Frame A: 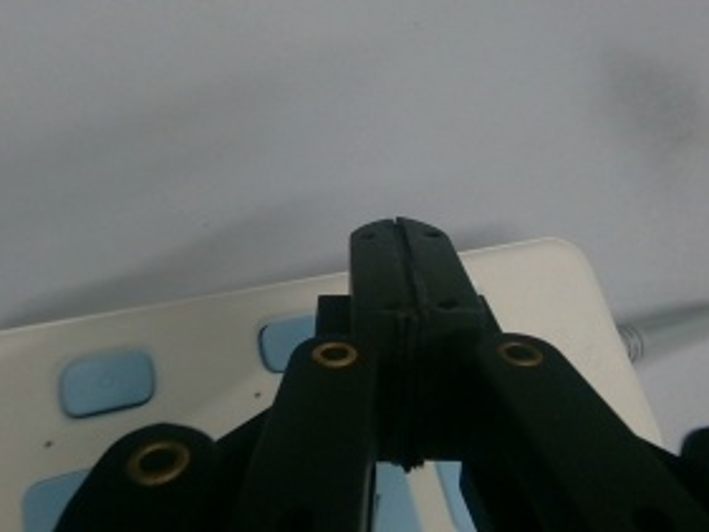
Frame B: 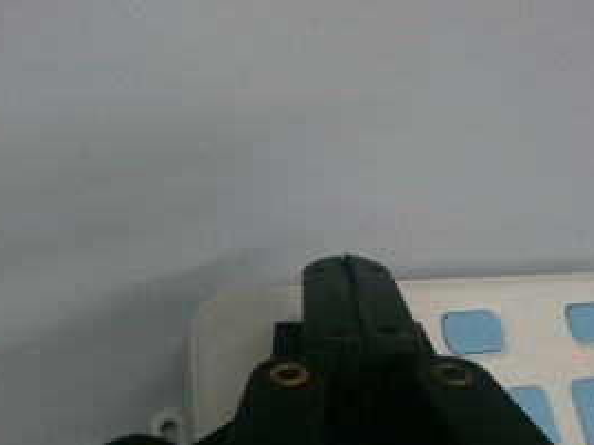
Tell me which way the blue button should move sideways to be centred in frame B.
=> Left
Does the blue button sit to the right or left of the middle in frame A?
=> Left
